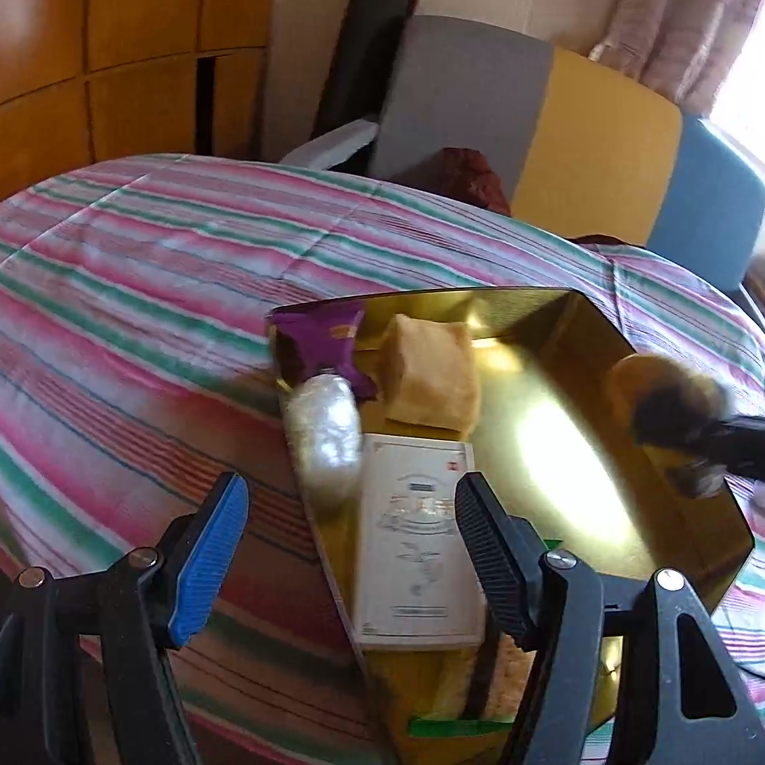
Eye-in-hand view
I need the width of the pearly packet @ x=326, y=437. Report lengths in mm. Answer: 38 mm
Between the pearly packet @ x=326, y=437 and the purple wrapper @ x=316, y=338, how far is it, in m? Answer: 0.064 m
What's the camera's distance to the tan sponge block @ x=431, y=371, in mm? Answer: 243 mm
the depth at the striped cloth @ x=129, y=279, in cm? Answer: 33.5 cm
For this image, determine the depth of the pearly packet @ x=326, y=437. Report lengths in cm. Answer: 20.5 cm
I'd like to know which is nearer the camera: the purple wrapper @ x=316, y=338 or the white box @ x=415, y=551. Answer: The white box
